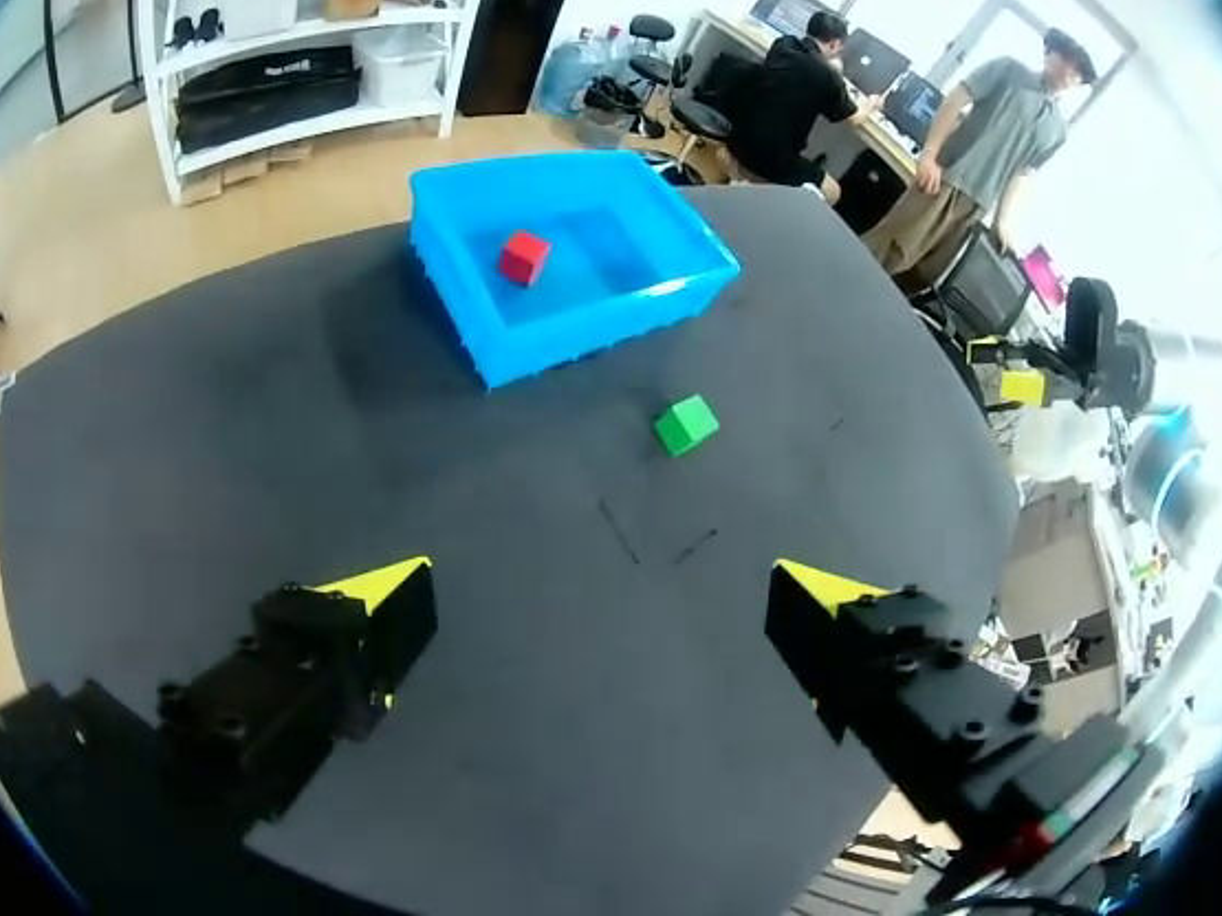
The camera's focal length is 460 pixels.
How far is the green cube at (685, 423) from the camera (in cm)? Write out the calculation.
Real size ~ 4.3 cm
Endpoints: (661, 443), (708, 407)
Apparent size = sqrt((708 - 661)**2 + (443 - 407)**2) = 59 px
Depth = focal length * real size / apparent size = 460 * 4.3 / 59 = 33.5 cm
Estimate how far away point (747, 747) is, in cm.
24.1
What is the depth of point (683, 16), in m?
1.825
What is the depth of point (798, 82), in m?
1.315
